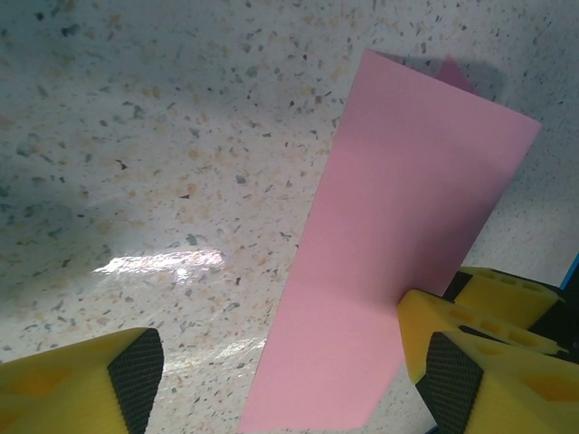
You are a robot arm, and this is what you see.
- Range to the spot at pixel [486, 421]? No need to be exact.
- 3 inches
- Find the depth of the spot at pixel [221, 133]. No need to be exact.
- 4 inches
- Which is the more distant of the spot at pixel [76, 57] and the spot at pixel [409, 258]?
- the spot at pixel [409, 258]
